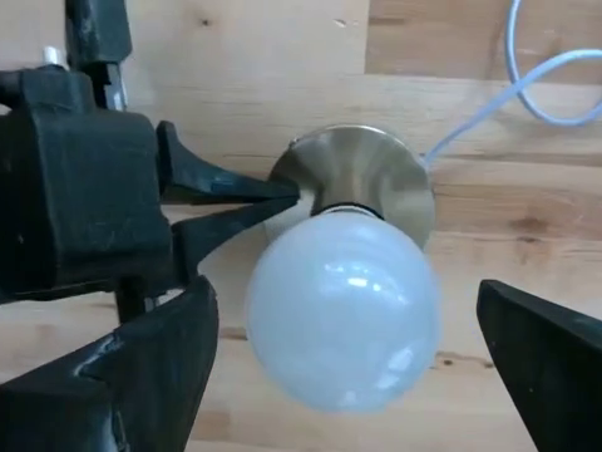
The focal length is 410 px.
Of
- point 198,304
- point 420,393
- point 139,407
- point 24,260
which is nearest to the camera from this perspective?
point 139,407

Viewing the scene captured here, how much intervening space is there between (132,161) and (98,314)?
0.692ft

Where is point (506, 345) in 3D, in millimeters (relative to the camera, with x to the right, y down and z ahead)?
(47, 27, 91)

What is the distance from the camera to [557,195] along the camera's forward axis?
23.3 cm

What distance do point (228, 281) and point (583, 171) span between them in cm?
22.5

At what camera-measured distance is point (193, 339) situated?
0.088 metres

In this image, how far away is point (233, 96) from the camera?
23.7cm

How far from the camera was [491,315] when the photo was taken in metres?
0.098

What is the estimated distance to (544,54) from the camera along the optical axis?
0.213m

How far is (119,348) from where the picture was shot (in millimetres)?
69

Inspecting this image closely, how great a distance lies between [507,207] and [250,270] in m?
0.163

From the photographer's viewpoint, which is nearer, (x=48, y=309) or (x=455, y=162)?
(x=455, y=162)

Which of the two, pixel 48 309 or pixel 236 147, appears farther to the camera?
pixel 48 309

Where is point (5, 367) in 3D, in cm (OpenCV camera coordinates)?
(-22.4, 10.7, 31.1)

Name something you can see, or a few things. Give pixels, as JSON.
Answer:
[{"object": "white cord", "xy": [557, 88]}]

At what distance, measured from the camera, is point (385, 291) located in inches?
4.28

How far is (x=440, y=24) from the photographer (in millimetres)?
215

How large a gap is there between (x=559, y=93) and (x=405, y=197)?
0.328ft
